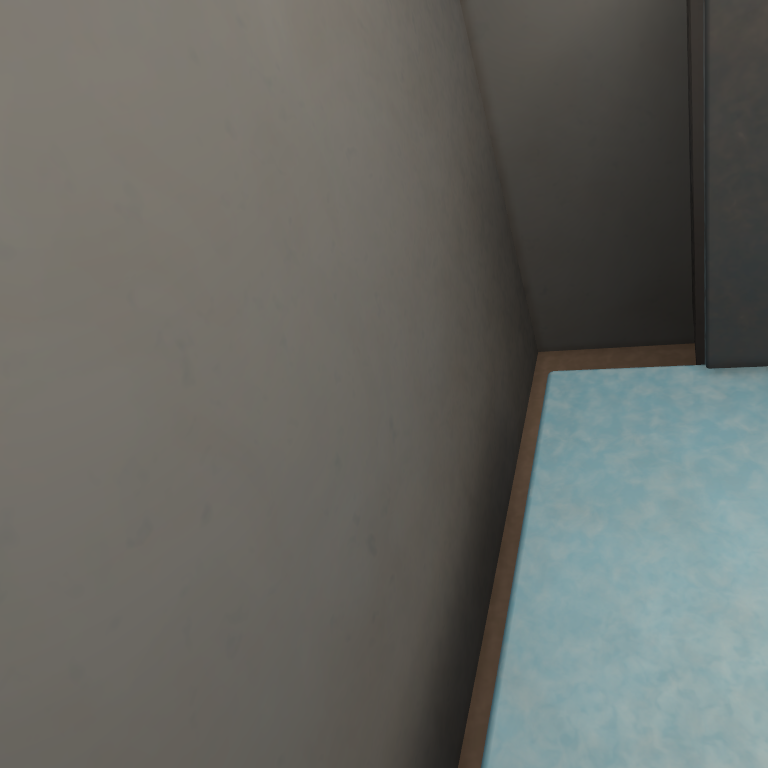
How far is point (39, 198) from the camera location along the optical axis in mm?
690

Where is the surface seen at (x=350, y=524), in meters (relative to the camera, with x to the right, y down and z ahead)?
(-0.071, 0.296, 1.304)

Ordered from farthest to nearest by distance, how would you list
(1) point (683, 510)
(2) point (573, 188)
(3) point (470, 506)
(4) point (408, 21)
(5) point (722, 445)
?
(2) point (573, 188) > (3) point (470, 506) > (4) point (408, 21) > (5) point (722, 445) > (1) point (683, 510)

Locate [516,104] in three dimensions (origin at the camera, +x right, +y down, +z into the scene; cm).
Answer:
(49.2, -103.8, 229.9)

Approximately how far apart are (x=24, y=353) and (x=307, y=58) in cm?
84.7

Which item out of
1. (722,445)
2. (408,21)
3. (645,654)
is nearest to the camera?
(645,654)

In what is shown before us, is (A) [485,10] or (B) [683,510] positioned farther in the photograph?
(A) [485,10]

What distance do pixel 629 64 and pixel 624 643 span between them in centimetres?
185.4

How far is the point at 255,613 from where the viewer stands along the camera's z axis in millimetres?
1009

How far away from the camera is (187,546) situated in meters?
0.876

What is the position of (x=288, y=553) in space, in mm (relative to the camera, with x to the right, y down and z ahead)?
(-169, 300, 1098)

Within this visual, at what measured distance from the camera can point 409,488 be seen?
159.0 centimetres

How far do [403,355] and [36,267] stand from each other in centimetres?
100.1

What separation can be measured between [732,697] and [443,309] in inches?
46.38

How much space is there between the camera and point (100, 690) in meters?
0.740

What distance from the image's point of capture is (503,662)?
4.227ft

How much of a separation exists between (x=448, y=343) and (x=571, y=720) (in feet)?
3.488

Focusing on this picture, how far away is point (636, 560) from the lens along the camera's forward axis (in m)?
1.355

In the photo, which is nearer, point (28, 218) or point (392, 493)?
point (28, 218)

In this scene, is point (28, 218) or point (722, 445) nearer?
point (28, 218)

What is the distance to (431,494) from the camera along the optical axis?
172.6 centimetres

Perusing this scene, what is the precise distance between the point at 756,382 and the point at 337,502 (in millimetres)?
1137

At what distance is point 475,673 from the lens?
6.640ft
